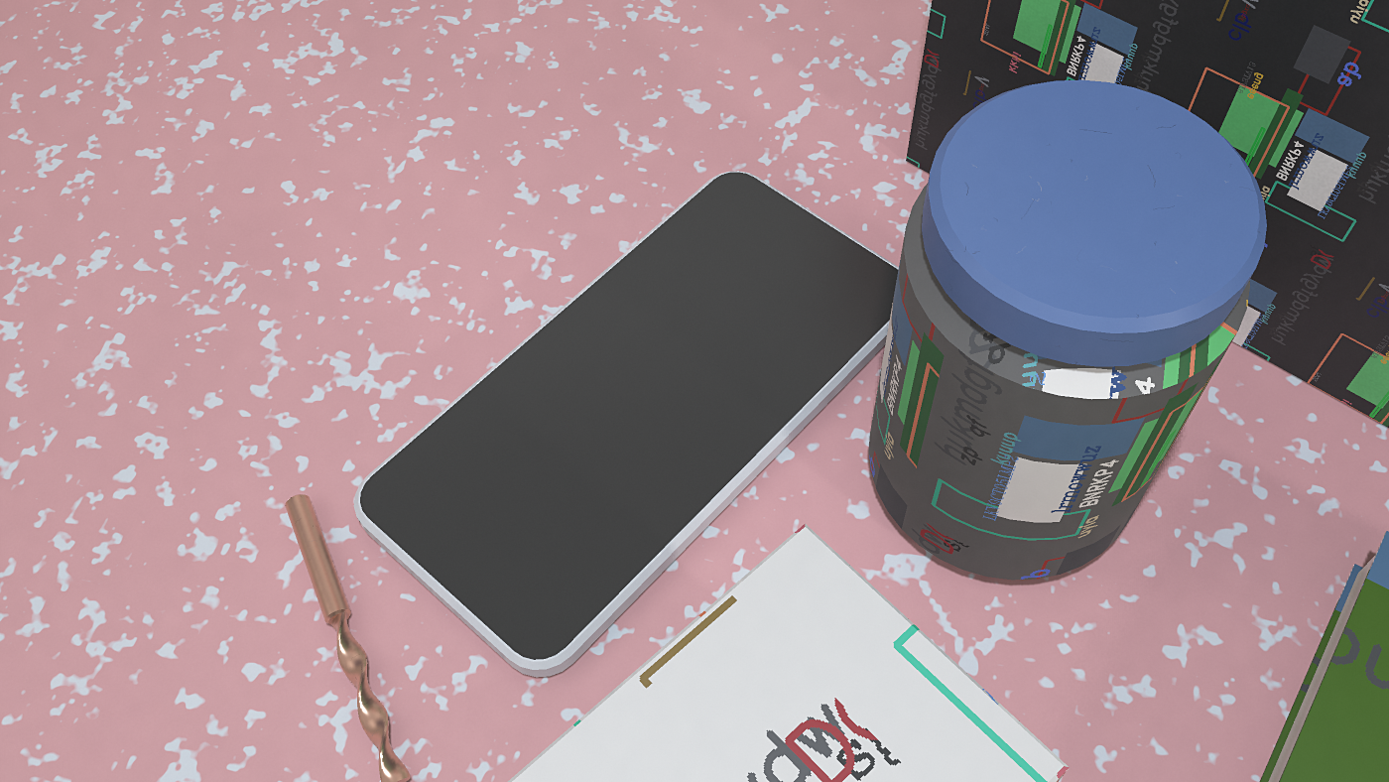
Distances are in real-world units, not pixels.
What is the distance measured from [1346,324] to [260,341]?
29.7cm

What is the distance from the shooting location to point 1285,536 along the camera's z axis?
1.076ft

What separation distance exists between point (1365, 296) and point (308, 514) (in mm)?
274

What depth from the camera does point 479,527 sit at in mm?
326

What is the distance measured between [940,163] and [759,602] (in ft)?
0.307

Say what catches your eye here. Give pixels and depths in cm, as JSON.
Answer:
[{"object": "phone", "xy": [630, 420], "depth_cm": 34.2}, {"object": "jar", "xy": [1057, 321], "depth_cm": 23.4}]

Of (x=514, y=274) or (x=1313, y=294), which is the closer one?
(x=1313, y=294)

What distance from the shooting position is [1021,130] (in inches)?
10.12

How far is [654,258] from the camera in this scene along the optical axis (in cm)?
37.2

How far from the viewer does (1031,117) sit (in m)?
0.259

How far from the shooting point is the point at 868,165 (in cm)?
40.0

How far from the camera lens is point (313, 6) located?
44.7cm

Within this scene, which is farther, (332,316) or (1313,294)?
(332,316)

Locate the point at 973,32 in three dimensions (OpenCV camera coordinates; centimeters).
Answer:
(7.5, -9.7, 34.4)

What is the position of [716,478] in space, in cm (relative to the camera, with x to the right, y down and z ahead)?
(0.6, 2.3, 33.2)

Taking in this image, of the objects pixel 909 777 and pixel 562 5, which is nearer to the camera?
pixel 909 777

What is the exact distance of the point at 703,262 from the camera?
371mm

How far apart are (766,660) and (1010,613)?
0.106 metres
